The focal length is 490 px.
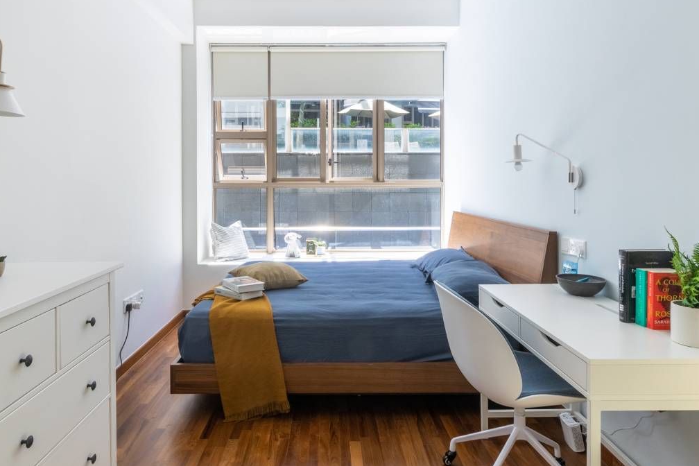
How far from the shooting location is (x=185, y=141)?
435cm

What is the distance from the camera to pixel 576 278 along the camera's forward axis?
89.1 inches

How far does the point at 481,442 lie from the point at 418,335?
57 centimetres

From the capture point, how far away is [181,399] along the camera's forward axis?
9.42 ft

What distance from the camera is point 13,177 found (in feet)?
6.52

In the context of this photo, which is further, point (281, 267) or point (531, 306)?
point (281, 267)

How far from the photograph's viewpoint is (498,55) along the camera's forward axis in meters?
3.39

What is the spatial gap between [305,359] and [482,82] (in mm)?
2485

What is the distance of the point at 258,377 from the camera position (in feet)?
8.67

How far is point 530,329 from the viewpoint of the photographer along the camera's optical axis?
77.8 inches

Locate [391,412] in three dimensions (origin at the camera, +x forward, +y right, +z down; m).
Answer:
(2.76, 0.22, 0.96)

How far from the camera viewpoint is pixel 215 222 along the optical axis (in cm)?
492

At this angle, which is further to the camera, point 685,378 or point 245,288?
point 245,288

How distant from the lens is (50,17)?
2.19 metres

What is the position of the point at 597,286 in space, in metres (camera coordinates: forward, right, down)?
(2.16, 1.05, 0.22)

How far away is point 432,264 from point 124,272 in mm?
2083

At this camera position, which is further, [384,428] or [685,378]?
[384,428]

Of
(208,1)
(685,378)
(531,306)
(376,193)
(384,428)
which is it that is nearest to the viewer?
(685,378)

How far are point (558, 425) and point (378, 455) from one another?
0.99 metres

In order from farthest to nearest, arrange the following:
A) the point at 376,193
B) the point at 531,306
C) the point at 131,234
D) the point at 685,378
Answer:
1. the point at 376,193
2. the point at 131,234
3. the point at 531,306
4. the point at 685,378

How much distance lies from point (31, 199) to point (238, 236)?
8.67 feet

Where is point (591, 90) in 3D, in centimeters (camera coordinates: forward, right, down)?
(224, 111, -66)

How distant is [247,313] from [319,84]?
2830 mm
